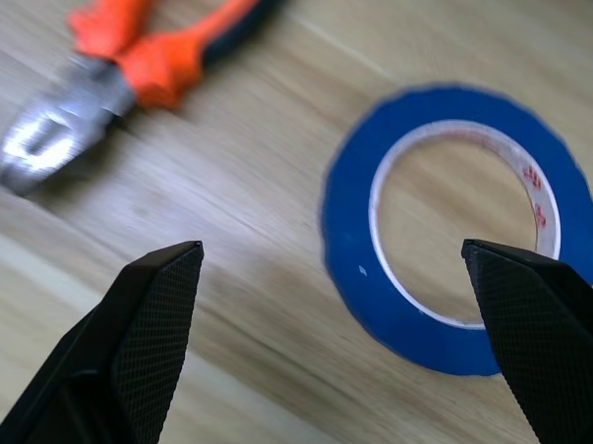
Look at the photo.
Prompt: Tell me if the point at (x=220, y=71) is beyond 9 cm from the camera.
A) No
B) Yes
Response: B)

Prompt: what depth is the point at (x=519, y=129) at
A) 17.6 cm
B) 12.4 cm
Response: A)

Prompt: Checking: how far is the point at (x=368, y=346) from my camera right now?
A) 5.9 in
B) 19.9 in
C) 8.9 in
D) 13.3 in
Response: A)

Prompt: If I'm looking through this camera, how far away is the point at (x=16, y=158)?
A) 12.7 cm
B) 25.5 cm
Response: A)

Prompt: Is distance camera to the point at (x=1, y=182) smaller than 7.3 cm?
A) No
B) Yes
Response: A)

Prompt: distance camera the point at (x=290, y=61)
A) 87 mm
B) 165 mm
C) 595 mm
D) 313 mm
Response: B)

